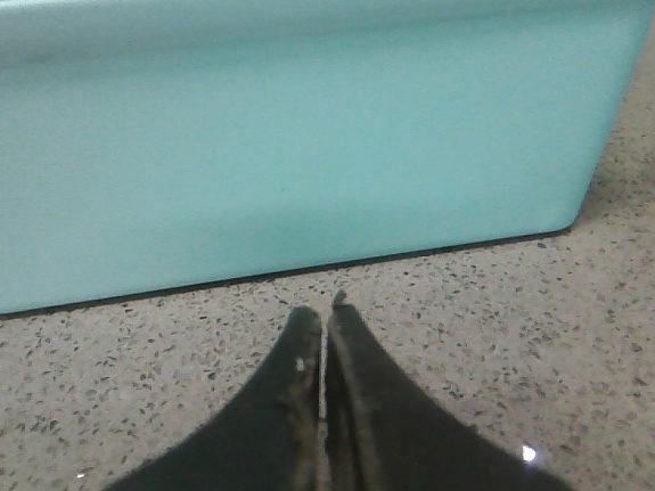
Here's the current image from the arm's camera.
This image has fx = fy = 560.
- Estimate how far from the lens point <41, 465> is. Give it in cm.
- 15.0 cm
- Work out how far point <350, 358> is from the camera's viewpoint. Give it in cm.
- 9.1 cm
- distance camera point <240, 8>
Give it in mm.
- 133 mm
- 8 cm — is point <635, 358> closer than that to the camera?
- no
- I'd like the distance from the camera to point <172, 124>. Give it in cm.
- 15.1 cm
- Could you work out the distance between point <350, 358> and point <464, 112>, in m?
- 0.102 m
